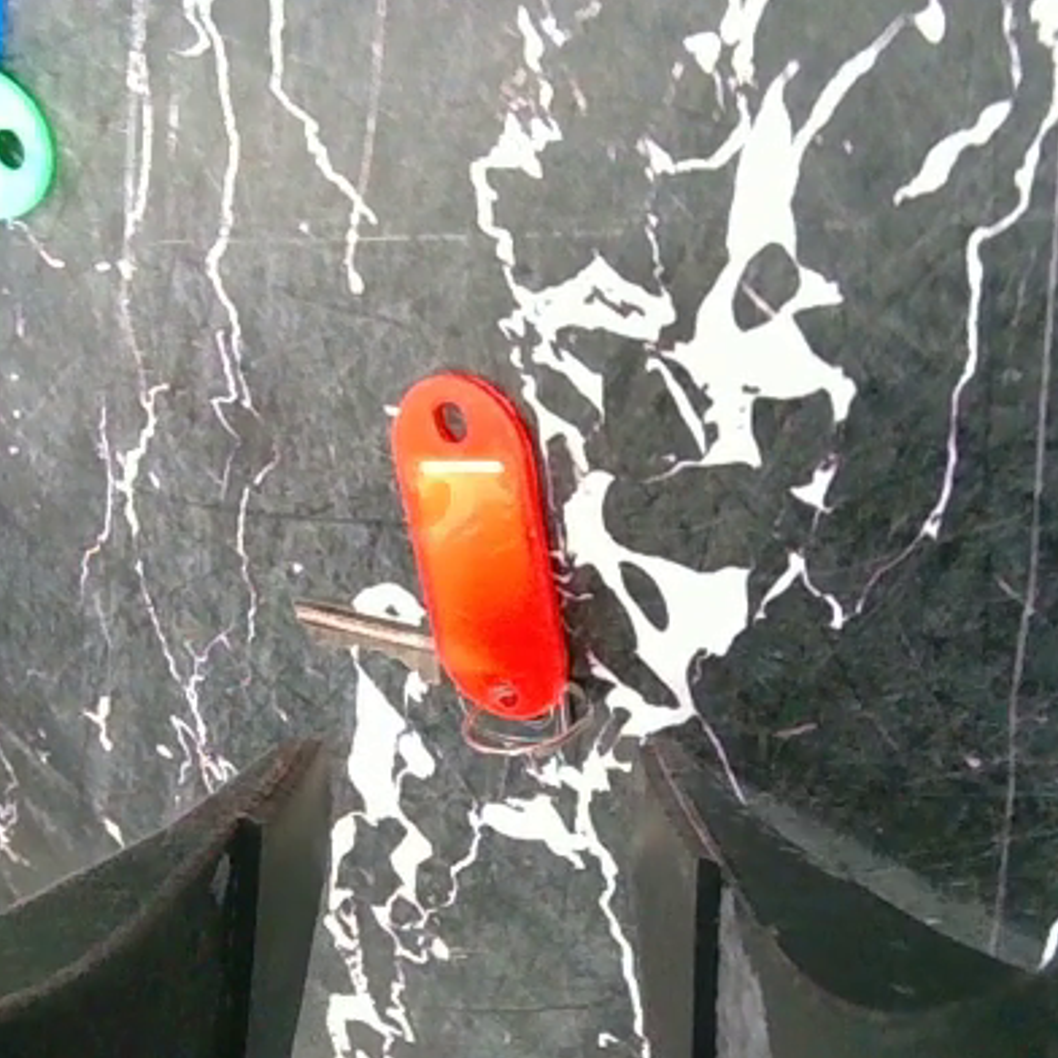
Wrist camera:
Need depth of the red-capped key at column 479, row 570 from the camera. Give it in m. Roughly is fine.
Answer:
About 0.16 m
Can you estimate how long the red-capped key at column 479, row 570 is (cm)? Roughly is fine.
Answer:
About 5 cm
